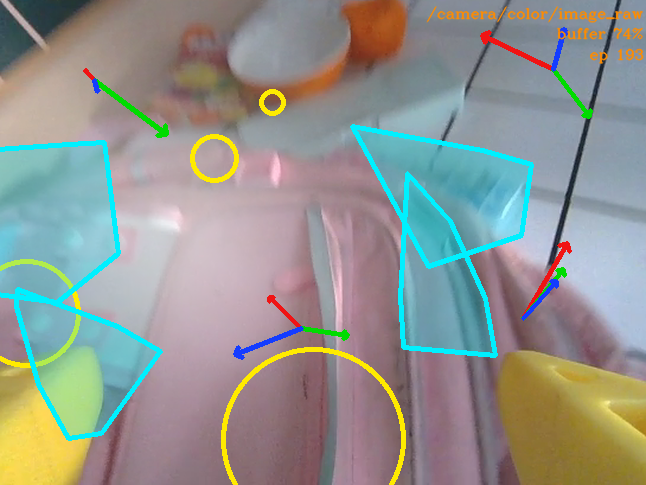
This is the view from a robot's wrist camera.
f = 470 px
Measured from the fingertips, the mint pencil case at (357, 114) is 33.0 centimeters away.
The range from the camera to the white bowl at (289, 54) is 47.2 centimeters.
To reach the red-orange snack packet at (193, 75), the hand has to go left.
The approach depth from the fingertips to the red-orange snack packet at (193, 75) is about 41.9 centimeters.
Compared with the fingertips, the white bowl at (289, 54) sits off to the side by 0.6 centimeters to the left.
